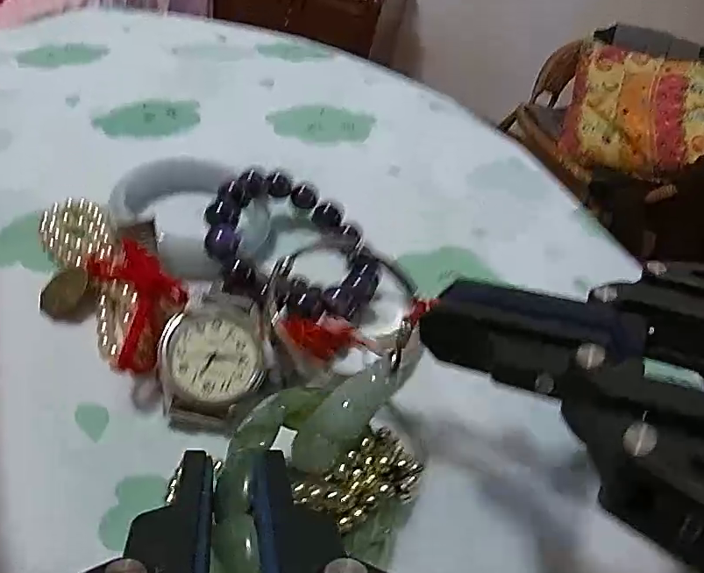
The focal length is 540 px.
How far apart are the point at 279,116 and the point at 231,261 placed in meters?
0.163

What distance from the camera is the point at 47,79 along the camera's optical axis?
301 millimetres

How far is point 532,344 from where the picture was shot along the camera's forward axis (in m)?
0.128

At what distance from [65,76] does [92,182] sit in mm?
131

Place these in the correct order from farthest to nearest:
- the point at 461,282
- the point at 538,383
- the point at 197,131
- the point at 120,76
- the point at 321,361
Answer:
the point at 120,76 > the point at 197,131 > the point at 321,361 > the point at 461,282 > the point at 538,383

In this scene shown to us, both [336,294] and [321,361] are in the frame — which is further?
[336,294]

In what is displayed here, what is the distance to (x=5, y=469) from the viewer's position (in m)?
0.129

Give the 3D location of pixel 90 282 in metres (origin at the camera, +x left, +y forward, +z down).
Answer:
(0.096, 0.183, -0.003)

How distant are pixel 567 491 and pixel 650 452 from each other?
0.335 ft

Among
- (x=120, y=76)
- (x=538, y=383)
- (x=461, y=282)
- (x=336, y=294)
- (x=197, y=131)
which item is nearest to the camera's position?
(x=538, y=383)

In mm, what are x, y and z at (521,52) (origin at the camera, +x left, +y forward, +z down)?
(-624, 1702, -806)

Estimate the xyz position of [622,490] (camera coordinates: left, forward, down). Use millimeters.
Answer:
(-55, 90, 37)

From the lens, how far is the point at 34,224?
209 mm

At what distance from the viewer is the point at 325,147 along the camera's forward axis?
1.027ft

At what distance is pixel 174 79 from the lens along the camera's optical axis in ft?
1.094

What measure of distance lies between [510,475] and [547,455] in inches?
0.79

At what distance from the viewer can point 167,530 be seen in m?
0.085

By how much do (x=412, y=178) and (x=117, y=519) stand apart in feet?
0.794

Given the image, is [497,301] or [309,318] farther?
[309,318]

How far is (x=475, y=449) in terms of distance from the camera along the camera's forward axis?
0.182 metres

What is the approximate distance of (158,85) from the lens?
32.3 cm

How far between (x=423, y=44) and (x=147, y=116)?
1.716 metres

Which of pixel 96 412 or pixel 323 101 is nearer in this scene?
pixel 96 412
